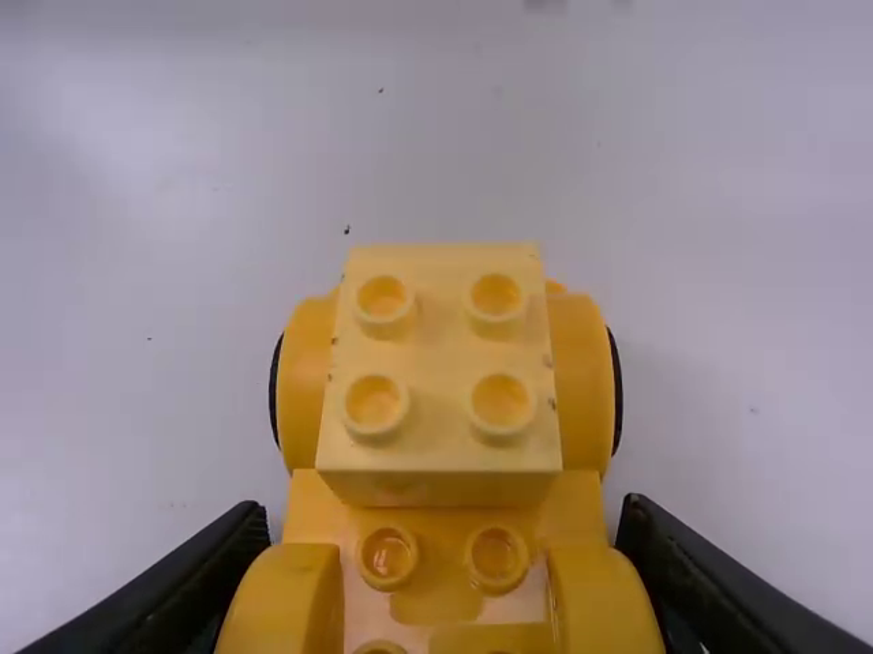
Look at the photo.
Question: In the wrist view, how should the gripper be shifted to sit in line with the pale block located at (437, 354), in metres? A rough figure will do.
Answer: I'd say 0.00 m left and 0.04 m up.

Question: Range to the pale block located at (437, 354), in metres? A rough figure will do.
Answer: Its depth is about 0.08 m.

